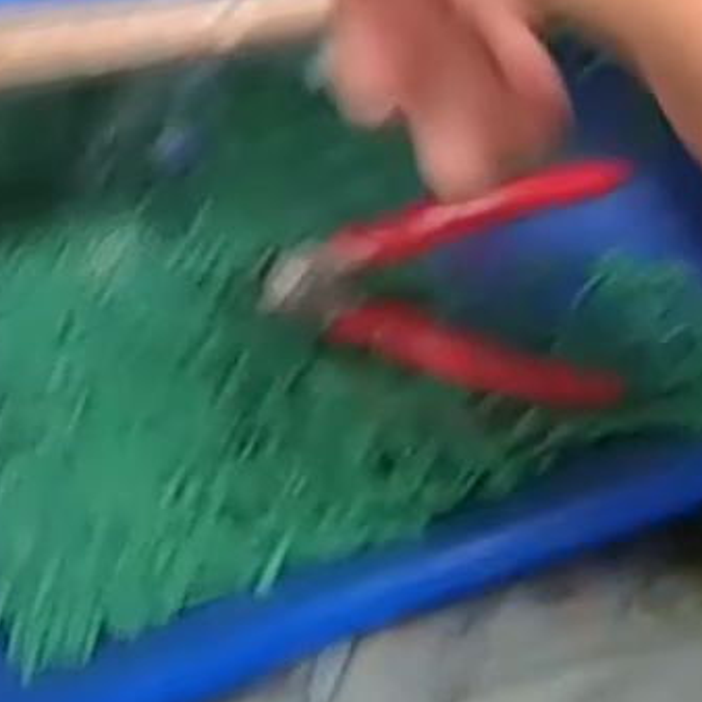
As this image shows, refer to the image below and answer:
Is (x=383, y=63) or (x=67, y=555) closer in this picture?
(x=383, y=63)

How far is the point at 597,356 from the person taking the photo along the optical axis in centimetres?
40.1

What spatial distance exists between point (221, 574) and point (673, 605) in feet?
0.45

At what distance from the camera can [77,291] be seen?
39.6cm

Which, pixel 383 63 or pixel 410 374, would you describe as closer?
pixel 383 63

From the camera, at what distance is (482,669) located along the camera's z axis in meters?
0.37

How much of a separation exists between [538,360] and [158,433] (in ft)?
0.39

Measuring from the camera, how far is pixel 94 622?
40.0cm

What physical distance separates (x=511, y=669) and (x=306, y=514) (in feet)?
0.25

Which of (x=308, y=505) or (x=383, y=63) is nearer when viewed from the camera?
(x=383, y=63)

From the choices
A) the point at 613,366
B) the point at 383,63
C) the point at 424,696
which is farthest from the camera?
the point at 613,366

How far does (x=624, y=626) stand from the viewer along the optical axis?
0.37 metres

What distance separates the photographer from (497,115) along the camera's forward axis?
0.17m

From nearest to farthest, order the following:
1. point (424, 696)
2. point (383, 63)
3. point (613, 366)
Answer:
point (383, 63) → point (424, 696) → point (613, 366)

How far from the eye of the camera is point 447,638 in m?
0.38

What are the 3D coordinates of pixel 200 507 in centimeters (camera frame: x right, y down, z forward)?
(-4.5, 4.7, 39.6)

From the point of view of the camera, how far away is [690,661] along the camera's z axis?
30.6 centimetres

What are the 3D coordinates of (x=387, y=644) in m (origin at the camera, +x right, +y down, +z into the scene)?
(0.011, 0.087, 0.386)

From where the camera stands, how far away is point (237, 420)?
39.5 centimetres

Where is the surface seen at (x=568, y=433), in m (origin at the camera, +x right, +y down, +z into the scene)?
(0.068, 0.026, 0.398)

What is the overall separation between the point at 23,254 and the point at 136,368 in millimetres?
48

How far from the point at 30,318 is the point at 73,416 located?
3.3cm

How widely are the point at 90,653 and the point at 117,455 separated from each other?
0.06m
